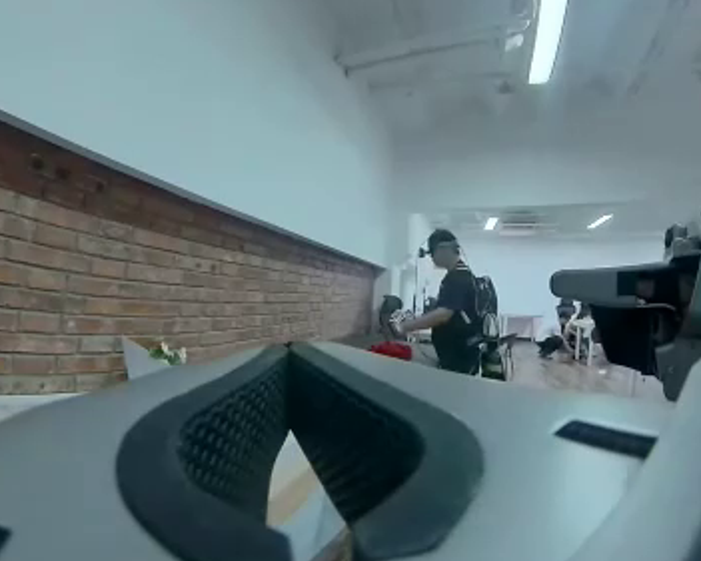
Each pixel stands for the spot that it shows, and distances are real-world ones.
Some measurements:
**Question:** Tell me how far it is between the spot at pixel (464, 80) and the spot at pixel (494, 226).
**Answer:** approx. 438.2 centimetres

**Question:** Any idea how far the spot at pixel (230, 40) is from the spot at pixel (110, 174)?
**Answer:** approx. 69.6 centimetres

**Question:** distance from camera to the spot at pixel (494, 226)?
**Answer:** approx. 619.5 centimetres

**Question:** Along the viewing direction, how far away is the spot at pixel (56, 36)?
**Answer:** approx. 31.5 centimetres

**Question:** Would you say the spot at pixel (110, 174) or the spot at pixel (230, 40) is farther from the camera?
**Answer:** the spot at pixel (230, 40)

**Question:** How much is the distance from the spot at pixel (56, 36) to the spot at pixel (276, 86)?
**Answer:** approx. 97.7 centimetres

**Question:** Depth of the spot at pixel (464, 80) from the viewer?
**Answer:** approx. 231.1 centimetres

